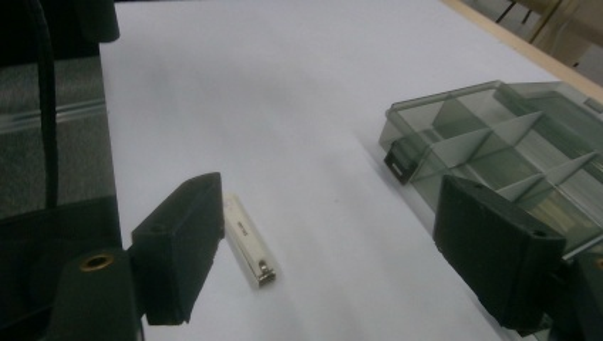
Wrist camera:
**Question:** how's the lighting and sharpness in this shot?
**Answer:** it's a bit dim and grainy, with a slightly soft focus.

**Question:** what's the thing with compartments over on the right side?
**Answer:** a clear plastic organizer box

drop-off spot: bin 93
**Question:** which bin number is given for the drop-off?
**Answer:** bin 93

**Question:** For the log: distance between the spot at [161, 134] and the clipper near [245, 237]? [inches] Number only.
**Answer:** 4.8

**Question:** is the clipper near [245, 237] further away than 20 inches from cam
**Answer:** no

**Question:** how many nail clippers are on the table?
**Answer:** one

